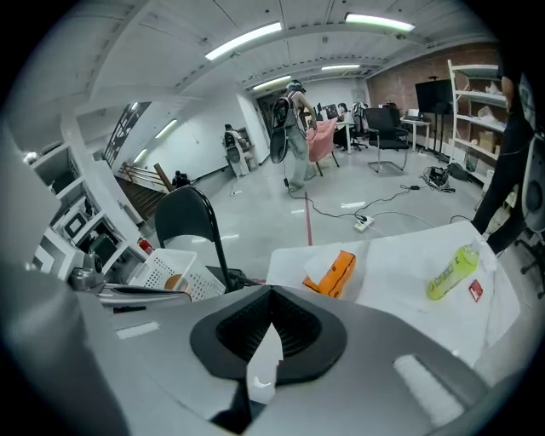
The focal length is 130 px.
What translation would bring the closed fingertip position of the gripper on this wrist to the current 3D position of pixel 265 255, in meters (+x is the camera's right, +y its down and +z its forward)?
(-0.060, 0.234, 0.973)

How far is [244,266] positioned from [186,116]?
506.4cm

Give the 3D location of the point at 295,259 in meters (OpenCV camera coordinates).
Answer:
(0.080, 0.135, 0.456)

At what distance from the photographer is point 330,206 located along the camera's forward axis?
51.54 inches

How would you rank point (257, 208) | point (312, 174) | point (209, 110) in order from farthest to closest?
point (209, 110) > point (312, 174) > point (257, 208)

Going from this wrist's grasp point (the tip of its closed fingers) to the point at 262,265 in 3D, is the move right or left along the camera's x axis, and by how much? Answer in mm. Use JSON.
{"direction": "left", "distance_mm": 77}

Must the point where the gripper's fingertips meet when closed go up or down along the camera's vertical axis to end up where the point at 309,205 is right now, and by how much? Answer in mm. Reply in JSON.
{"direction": "up", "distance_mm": 244}

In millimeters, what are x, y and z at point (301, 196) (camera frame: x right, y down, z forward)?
(367, -342, 1653)

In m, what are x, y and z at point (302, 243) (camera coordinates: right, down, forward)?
(0.247, 0.181, 1.050)

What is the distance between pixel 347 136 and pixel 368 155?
632mm

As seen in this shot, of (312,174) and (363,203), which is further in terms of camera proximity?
(312,174)

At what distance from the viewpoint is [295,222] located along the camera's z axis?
129.3 centimetres

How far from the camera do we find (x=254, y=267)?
101.5 centimetres

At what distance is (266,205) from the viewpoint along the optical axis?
1.742m

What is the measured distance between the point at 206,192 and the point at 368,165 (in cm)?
348.6

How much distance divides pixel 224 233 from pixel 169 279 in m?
1.100

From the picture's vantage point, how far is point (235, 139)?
113.09 inches

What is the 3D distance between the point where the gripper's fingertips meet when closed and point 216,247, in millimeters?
324

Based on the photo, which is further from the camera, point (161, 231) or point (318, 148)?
point (318, 148)

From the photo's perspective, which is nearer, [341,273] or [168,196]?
[341,273]

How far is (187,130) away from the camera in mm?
3349

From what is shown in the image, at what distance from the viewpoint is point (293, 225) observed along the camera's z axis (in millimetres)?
1269

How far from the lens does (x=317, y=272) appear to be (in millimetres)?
288

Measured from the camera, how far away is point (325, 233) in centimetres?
105.5

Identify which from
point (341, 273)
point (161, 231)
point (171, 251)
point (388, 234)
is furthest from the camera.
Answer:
point (388, 234)

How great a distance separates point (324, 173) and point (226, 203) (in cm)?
180.3

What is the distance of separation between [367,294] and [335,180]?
1788mm
